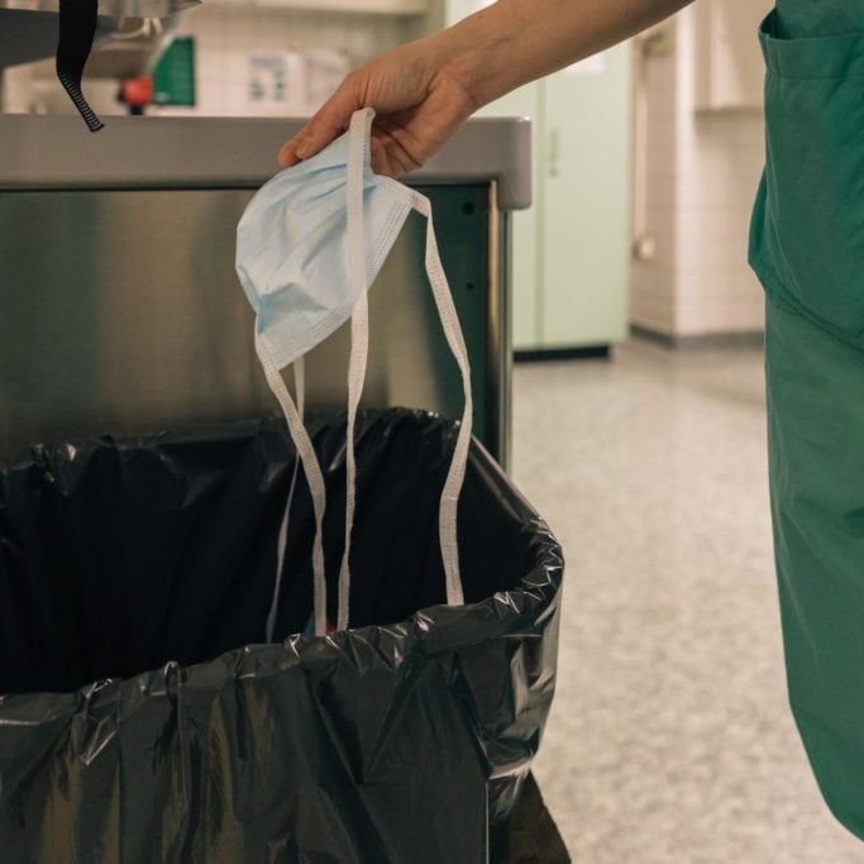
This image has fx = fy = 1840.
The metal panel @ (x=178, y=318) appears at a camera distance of 5 feet.
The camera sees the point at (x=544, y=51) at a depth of 4 feet.
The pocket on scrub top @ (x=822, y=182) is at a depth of 4 feet.
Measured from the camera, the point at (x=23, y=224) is 5 feet away.
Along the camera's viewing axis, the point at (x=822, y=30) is 4 feet out.
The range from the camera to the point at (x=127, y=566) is 5 feet.
